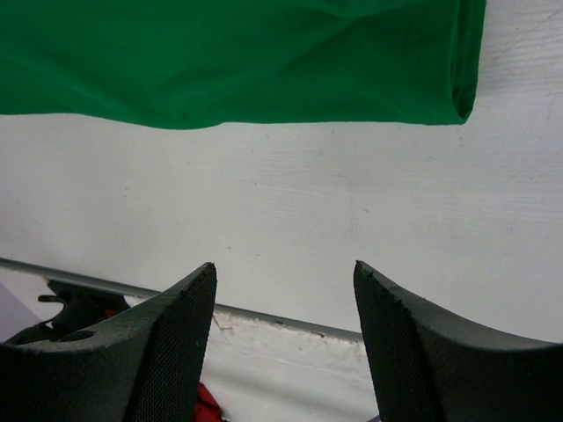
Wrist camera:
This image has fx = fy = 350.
How far ahead, along the approach direction, is the green t-shirt @ (161,63) from the gripper fingers? Give it in centimeters. Roughly 14.9cm.
Sideways, where's the green t-shirt @ (161,63) compared to the fingertips? Give it in centimeters. Left: 8.6cm.
